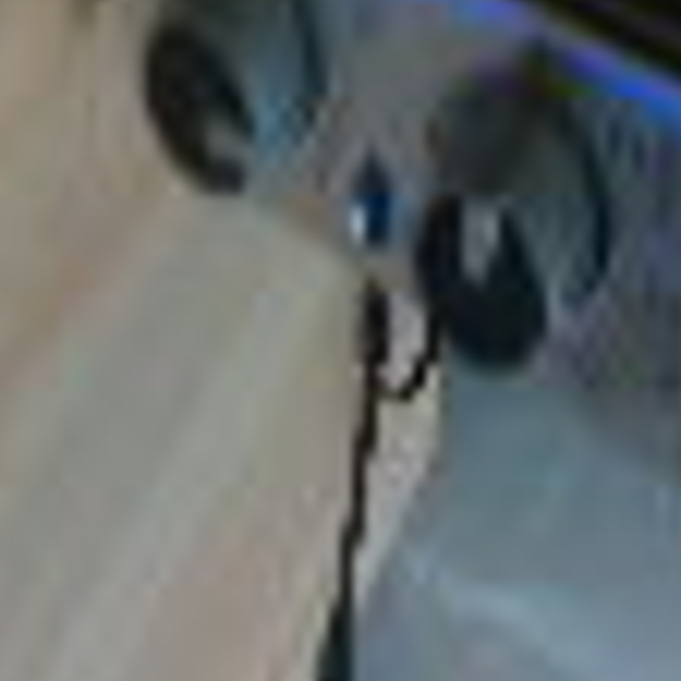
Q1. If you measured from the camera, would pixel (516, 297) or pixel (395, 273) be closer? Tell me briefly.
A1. In the depth comparison of pixel (516, 297) and pixel (395, 273), the closer one is pixel (516, 297).

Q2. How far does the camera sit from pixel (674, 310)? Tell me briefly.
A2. Seen from the camera, pixel (674, 310) lies at a depth of 0.285 m.

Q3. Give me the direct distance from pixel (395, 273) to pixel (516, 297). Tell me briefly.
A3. A straight line from pixel (395, 273) to pixel (516, 297) would be 0.049 m long.

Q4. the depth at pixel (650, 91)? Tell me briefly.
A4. The range from the camera to pixel (650, 91) is 0.271 m.

